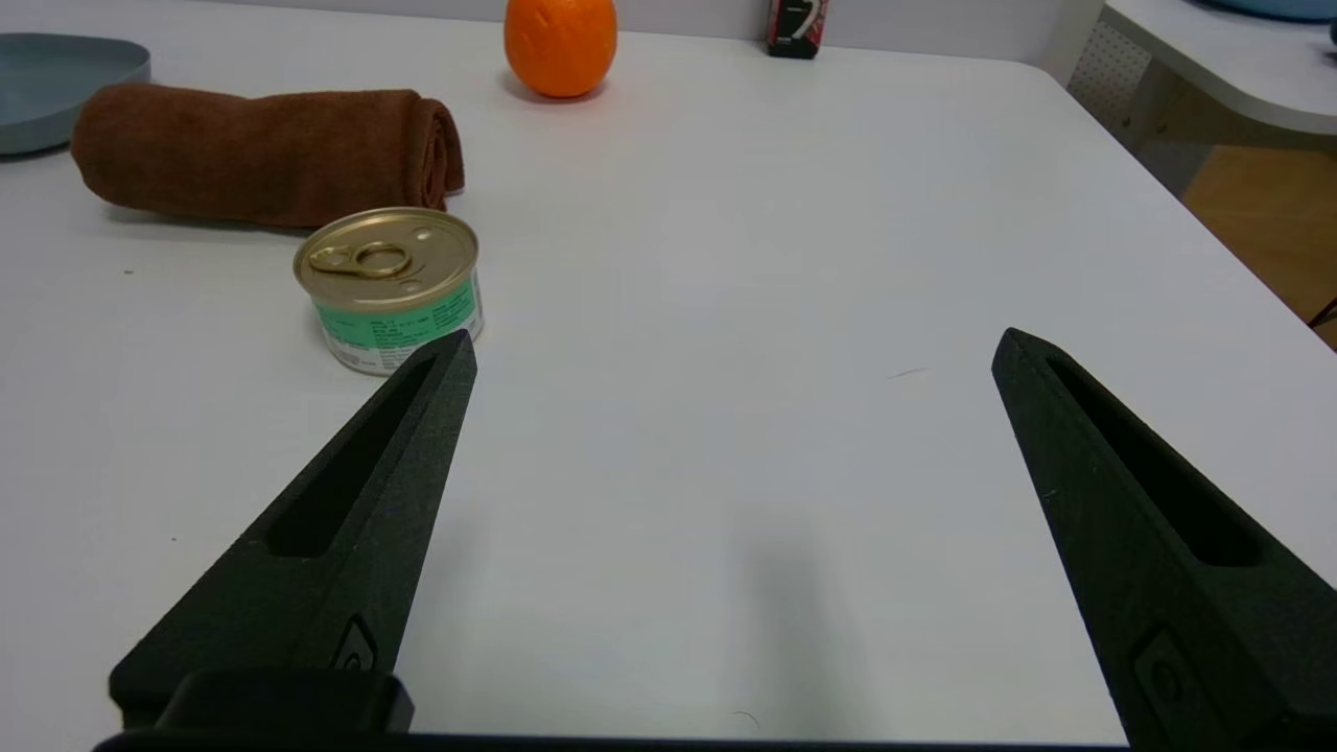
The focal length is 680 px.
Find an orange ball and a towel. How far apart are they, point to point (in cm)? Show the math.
Orange ball: at (559, 40), depth ≈ 41.9 cm
Towel: at (289, 160), depth ≈ 29.7 cm
Difference across the image ≈ 15.1 cm
Depth difference = 41.9 − 29.7 = 12.2 cm
Distance = √(difference across the image² + depth difference²) = √(15.1² + 12.2²) = 19.4 cm
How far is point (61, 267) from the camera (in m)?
0.30
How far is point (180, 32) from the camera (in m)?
0.51
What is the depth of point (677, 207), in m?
0.37
